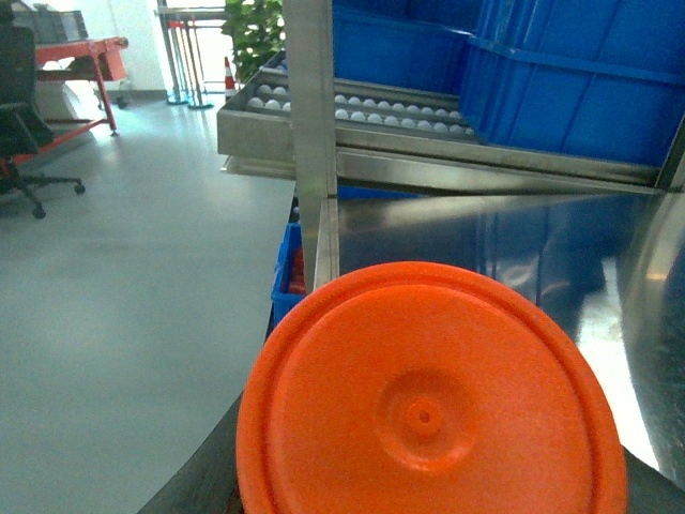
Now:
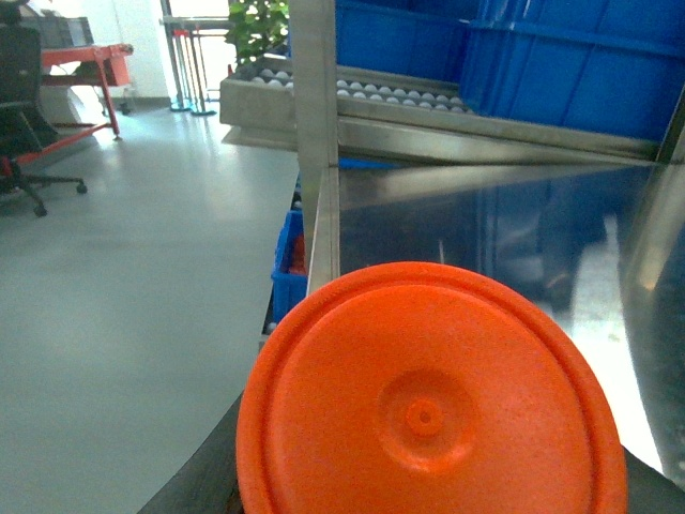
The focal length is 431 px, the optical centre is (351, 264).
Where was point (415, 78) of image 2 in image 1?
[414, 91]
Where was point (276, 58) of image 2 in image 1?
[273, 72]
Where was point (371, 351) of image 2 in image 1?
moved
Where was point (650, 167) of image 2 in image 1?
[649, 195]
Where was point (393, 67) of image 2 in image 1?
[392, 79]
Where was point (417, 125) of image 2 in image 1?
[417, 153]
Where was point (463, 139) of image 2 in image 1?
[463, 169]
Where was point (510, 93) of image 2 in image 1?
[509, 119]
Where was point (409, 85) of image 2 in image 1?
[408, 97]
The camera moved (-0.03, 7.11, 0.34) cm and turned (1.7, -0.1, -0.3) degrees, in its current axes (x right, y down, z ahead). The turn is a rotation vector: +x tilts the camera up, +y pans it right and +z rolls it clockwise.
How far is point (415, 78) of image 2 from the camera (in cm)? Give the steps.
Same point in image 1: (414, 91)
Lens distortion: small
Corrected for the turn = (414, 91) rotated by (-1.7, 0.1, 0.3) degrees = (415, 106)
Disparity in y = 106 - 78 = 28 px
Pixels from centre = 106 - 264 = -158 px
Depth = (focal length * move down - pixels from centre * move ahead) / disparity = (431 * 7.11 - (-158) * 0.34) / 28 = (3064.41 - (-53.72)) / 28 = 3118.13 / 28 = 111.4 cm
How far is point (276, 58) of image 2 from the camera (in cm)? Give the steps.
Same point in image 1: (273, 72)
Lens distortion: small
Corrected for the turn = (273, 72) rotated by (-1.7, 0.1, 0.3) degrees = (276, 87)
Disparity in y = 87 - 58 = 29 px
Pixels from centre = 87 - 264 = -177 px
Depth = (focal length * move down - pixels from centre * move ahead) / disparity = (431 * 7.11 - (-177) * 0.34) / 29 = (3064.41 - (-60.18)) / 29 = 3124.59 / 29 = 107.7 cm
